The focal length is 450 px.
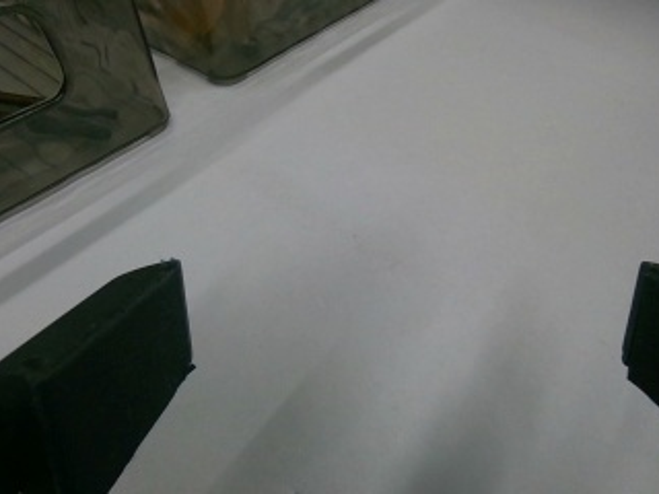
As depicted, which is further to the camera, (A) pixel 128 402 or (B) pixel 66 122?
(B) pixel 66 122

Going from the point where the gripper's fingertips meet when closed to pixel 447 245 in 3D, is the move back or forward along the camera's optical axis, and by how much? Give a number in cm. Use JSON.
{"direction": "forward", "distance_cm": 4.9}

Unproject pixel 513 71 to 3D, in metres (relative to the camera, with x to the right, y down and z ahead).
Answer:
(0.100, -0.096, 0.234)

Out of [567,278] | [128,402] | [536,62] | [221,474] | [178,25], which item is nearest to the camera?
[128,402]

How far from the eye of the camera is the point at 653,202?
0.176m

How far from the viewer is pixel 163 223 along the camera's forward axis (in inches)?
6.55

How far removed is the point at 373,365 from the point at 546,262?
7.6cm

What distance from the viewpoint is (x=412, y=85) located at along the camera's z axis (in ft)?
0.733

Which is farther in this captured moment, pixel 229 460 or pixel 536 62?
pixel 536 62

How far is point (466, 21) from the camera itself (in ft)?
0.877

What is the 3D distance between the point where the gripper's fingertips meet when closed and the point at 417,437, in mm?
46

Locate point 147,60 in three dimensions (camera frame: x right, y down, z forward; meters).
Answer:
(-0.069, -0.071, 0.176)

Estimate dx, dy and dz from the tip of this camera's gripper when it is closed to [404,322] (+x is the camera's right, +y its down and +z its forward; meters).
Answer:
(0.005, 0.017, 0.030)

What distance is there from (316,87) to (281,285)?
4.52 inches

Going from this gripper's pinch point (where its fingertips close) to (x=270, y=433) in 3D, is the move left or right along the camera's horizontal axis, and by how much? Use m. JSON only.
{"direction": "left", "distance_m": 0.035}

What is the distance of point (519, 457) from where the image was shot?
0.117 meters

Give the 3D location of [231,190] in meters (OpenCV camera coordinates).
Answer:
(-0.037, -0.022, 0.177)

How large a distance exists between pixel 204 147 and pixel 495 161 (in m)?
0.124

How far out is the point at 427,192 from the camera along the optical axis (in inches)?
6.98

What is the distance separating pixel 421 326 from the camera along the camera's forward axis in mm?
141

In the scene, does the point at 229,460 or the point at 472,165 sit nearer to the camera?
the point at 229,460

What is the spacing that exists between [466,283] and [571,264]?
1.64 inches

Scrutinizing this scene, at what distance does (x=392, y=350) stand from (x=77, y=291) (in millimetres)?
102

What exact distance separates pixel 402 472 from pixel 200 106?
0.567ft

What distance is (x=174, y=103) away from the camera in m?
0.209

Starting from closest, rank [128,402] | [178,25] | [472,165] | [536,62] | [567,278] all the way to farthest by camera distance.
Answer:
[128,402] → [567,278] → [472,165] → [178,25] → [536,62]

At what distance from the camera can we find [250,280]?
5.96 inches
